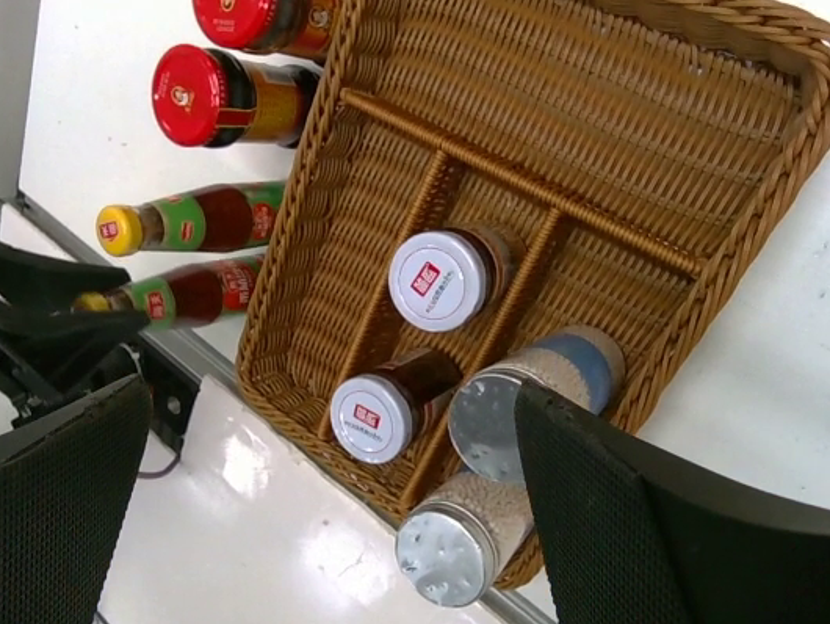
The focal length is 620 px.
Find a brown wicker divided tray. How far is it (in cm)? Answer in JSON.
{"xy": [584, 94], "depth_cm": 39.2}
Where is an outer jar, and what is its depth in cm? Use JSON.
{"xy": [459, 538], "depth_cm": 33.2}
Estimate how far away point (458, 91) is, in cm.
43.6
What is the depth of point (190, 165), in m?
0.60
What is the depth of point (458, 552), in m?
0.33
